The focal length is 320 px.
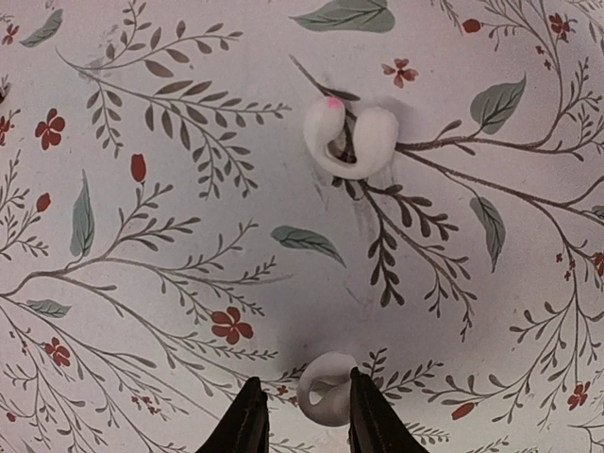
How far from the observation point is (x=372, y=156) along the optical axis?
8.7cm

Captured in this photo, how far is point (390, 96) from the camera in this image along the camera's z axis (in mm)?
95

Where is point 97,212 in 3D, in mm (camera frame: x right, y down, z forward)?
(-74, -4, 100)

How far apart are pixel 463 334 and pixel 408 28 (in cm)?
11.1

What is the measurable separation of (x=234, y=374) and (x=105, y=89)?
0.114 meters

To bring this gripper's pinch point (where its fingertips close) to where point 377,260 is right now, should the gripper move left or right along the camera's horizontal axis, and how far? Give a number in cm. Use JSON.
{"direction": "right", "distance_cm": 2.2}

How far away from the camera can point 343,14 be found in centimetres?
9.2

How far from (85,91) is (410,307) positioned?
142 mm

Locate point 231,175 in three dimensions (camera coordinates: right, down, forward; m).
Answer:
(-0.022, -0.015, 0.098)

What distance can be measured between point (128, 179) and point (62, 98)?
0.159ft

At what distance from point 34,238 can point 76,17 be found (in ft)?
0.307

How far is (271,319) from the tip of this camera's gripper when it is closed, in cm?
2.6

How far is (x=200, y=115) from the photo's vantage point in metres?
0.096

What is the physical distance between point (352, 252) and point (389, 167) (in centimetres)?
2.9

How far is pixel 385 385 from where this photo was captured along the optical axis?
0.107 metres

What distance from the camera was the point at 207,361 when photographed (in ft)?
0.347

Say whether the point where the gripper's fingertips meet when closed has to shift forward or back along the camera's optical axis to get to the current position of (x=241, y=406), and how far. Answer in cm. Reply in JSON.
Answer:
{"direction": "back", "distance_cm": 2.0}

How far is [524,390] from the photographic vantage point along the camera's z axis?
0.354 ft

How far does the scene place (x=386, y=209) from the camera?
99 mm

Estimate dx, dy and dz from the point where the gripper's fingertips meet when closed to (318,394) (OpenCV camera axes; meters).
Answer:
(0.004, 0.009, 0.011)

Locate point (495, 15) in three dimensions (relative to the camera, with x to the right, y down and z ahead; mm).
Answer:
(74, -80, 90)

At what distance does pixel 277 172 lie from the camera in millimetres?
98
